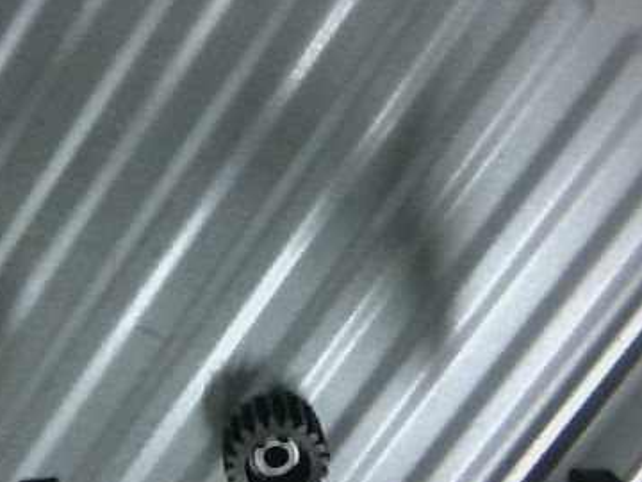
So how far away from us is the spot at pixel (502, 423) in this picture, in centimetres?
It's about 18.5 centimetres away.
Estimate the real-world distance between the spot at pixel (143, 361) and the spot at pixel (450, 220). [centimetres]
It's about 7.0 centimetres.
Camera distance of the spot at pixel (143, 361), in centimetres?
Around 17.3 centimetres.
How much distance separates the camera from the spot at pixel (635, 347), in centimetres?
About 18.4 centimetres from the camera.
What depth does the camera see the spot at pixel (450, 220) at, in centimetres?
Around 17.3 centimetres.
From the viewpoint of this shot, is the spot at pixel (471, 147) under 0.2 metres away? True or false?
True.
